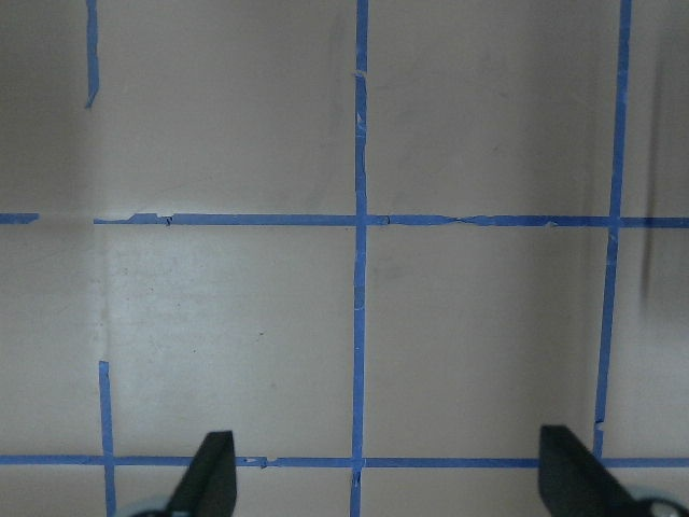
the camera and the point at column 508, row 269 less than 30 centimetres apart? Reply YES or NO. NO
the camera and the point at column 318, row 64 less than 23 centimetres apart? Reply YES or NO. NO
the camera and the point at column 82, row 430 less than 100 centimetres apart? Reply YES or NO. YES
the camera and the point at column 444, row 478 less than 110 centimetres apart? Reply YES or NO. YES
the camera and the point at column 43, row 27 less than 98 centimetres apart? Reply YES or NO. YES
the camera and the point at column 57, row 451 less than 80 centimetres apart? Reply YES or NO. YES
